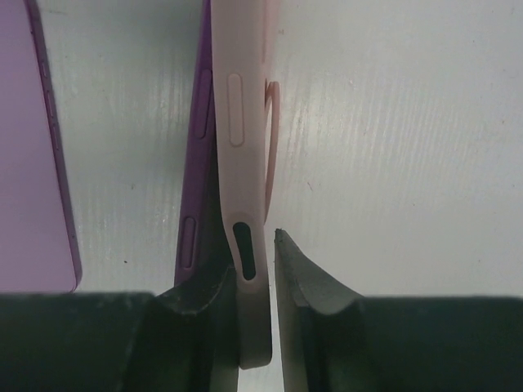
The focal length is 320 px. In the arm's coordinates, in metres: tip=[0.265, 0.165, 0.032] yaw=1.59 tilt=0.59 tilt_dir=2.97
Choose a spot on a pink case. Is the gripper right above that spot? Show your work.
Pink case: at (239, 139)
Going straight down, the gripper lands at: (259, 238)
Error right in the image ≈ -0.010 m
Error up in the image ≈ 0.052 m
Image right, in the arm's axes = (cos(yaw), sin(yaw)) = (cos(1.59), sin(1.59)) = (-0.019, 1.000)
Image up, in the arm's axes = (-sin(yaw), cos(yaw)) = (-1.000, -0.019)
Move = error right × image right + error up × image up = -0.010 × (-0.019, 1.000) + 0.052 × (-1.000, -0.019) = (-0.052, -0.011) m
Target = tip + move = (0.265, 0.165) + (-0.052, -0.011) = (0.213, 0.154) m
Distance to move = √((-0.052)² + (-0.011)²) = 0.053 m
Lined up (within 0.02 m)? 0.053 ≥ 0.02, so no
